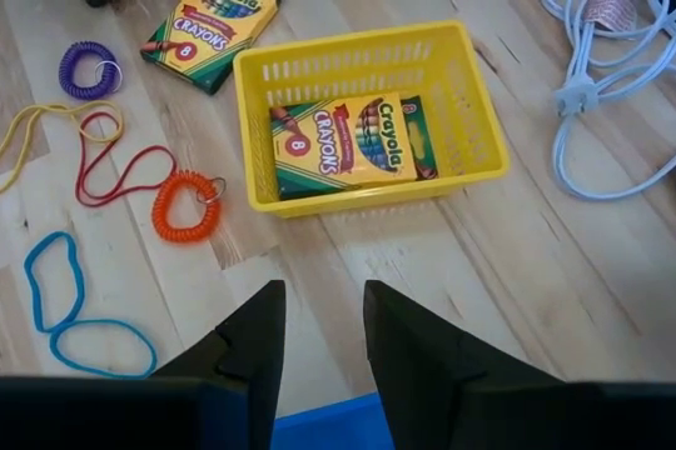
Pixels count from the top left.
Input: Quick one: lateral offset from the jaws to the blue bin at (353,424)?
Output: right 3.1 cm
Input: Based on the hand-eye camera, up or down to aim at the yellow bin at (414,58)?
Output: up
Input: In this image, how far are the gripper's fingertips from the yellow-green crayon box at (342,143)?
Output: roughly 20.1 cm
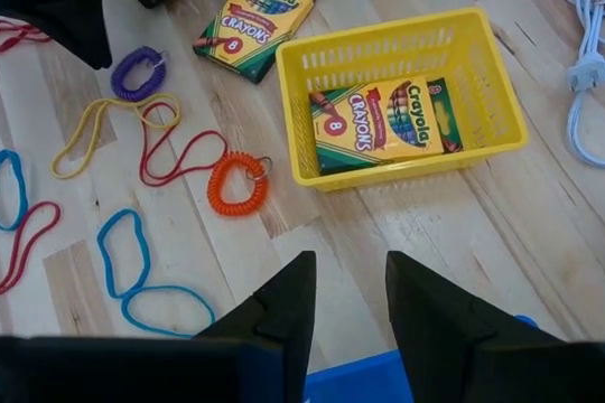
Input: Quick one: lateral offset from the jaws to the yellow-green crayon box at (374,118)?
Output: right 3.5 cm
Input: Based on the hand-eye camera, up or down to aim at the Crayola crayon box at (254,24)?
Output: up
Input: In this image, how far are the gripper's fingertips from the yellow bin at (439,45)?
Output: roughly 23.9 cm
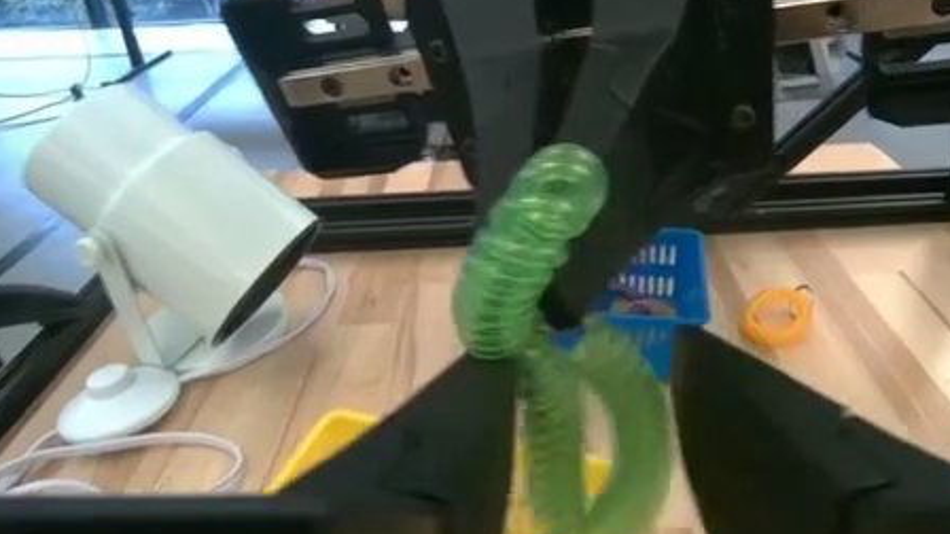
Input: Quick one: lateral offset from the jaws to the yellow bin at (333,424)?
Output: left 11.2 cm
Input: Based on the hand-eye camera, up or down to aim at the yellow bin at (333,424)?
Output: down
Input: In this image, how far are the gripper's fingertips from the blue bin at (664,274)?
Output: roughly 40.7 cm
